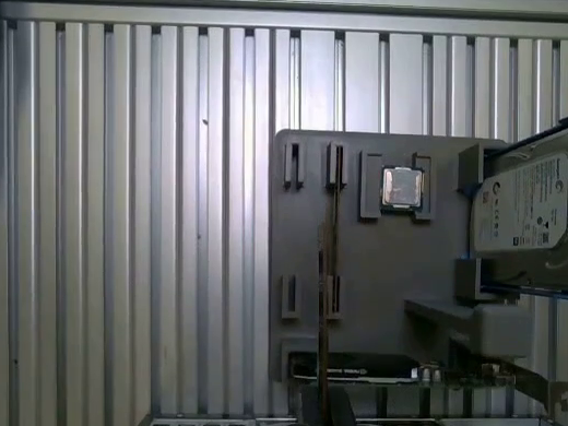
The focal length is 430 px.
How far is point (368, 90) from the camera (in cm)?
37.4
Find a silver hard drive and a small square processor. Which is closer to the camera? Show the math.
Silver hard drive: pixel (542, 209), depth: about 27.7 cm
Small square processor: pixel (402, 189), depth: about 35.8 cm
Depths: 27.7 < 35.8
Closer: silver hard drive
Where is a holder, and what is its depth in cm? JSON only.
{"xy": [378, 284], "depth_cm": 37.0}
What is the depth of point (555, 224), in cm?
26.5
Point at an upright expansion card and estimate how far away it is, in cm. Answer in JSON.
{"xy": [378, 375], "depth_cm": 29.9}
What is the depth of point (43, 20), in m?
0.357
